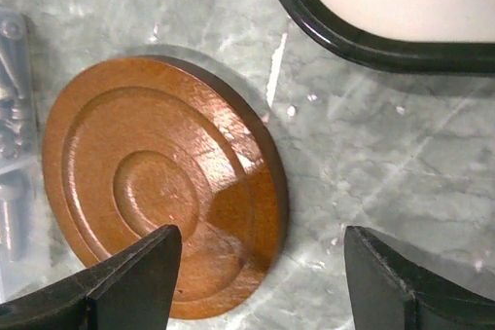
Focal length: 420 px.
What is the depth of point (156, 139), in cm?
15.9
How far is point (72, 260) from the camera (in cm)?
21.1
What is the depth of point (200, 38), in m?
0.149
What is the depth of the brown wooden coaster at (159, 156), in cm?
17.1
